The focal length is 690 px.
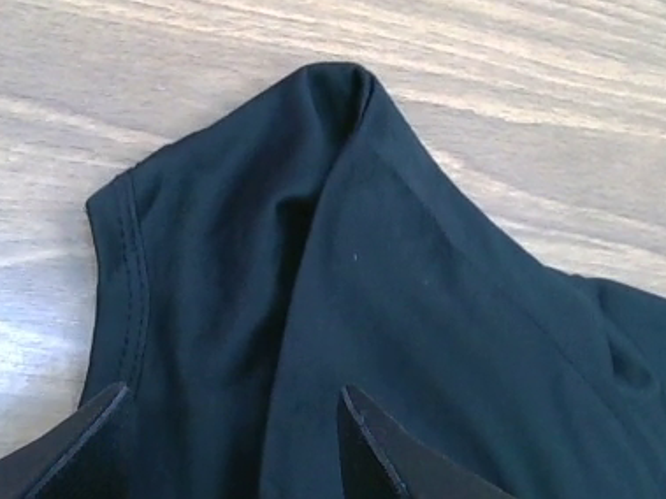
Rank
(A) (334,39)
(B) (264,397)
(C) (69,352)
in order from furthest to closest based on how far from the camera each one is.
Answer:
1. (A) (334,39)
2. (B) (264,397)
3. (C) (69,352)

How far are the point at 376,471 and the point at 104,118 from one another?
148 millimetres

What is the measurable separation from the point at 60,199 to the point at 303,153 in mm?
75

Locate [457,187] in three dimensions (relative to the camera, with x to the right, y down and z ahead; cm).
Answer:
(4.3, -2.1, 24.7)

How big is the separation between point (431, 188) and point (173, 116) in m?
0.088

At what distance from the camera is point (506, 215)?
0.829ft

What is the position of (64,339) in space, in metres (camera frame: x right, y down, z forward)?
(-0.075, 0.025, 0.184)

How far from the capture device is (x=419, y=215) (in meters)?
0.233

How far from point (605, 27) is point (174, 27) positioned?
0.567ft

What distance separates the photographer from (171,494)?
18.9cm

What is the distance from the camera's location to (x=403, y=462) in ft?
0.320

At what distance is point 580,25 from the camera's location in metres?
0.286

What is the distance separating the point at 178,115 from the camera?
21.2cm

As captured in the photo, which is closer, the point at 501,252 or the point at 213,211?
the point at 213,211

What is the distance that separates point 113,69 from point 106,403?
0.389 ft

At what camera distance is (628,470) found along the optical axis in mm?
244

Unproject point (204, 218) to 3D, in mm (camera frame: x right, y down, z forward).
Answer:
(-39, -9, 206)

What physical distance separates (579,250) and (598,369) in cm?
4.4

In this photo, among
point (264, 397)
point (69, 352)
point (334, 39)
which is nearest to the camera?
point (69, 352)

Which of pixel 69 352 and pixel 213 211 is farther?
pixel 213 211

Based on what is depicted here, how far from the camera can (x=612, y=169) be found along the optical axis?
0.276 metres

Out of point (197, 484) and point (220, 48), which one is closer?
point (197, 484)

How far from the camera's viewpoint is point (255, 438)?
0.659ft
